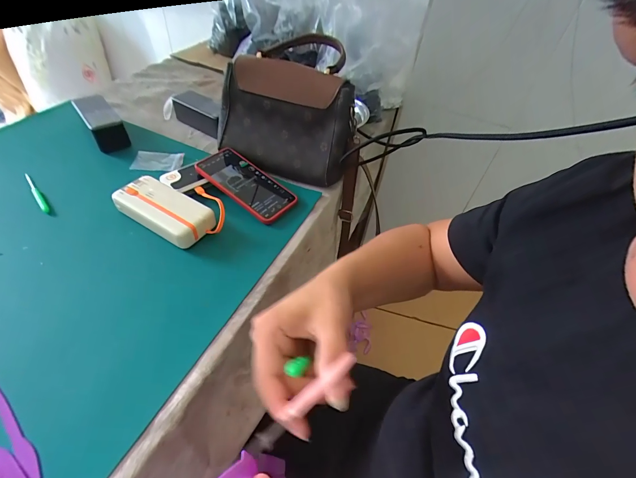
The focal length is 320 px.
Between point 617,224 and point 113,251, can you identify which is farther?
point 113,251

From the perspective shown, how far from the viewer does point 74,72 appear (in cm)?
126.8

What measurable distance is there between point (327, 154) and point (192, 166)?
230 millimetres

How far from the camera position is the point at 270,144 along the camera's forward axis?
0.55 metres

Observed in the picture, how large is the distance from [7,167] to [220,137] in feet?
1.11

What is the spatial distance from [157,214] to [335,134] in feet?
0.98

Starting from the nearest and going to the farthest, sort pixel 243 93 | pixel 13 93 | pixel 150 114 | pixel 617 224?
pixel 617 224
pixel 243 93
pixel 150 114
pixel 13 93

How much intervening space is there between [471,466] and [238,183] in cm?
45.1

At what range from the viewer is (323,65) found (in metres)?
0.82

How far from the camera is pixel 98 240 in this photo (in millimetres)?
457

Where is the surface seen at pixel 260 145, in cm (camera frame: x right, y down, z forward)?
(-9.8, -15.8, 54.4)

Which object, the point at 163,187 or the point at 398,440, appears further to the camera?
the point at 163,187

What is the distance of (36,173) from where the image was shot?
0.52 m

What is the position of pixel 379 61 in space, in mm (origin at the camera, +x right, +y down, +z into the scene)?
(136, -390, 707)

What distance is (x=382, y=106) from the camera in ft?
2.58

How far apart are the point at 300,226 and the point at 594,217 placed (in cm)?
36.2

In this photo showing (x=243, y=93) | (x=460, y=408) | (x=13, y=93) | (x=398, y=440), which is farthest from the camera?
(x=13, y=93)

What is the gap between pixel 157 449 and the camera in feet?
0.97

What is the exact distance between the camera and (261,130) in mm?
540

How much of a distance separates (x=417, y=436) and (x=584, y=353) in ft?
0.61

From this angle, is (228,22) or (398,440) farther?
(228,22)

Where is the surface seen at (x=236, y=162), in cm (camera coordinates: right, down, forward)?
(-13.7, -12.9, 54.2)

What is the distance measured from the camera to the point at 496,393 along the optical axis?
0.23 m
